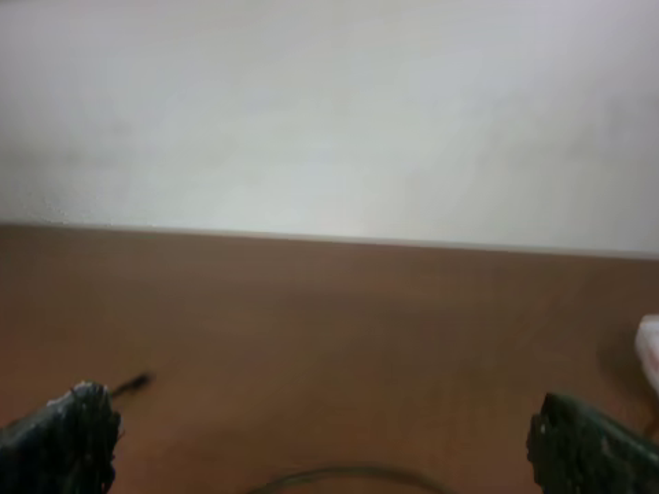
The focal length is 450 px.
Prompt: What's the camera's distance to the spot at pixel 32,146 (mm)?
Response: 761 mm.

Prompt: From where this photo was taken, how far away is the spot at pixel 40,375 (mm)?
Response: 426 mm.

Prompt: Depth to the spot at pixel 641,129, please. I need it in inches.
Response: 20.0 in.

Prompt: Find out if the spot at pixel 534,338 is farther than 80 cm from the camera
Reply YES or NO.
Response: NO.

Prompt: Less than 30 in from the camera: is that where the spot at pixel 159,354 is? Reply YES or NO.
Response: YES.

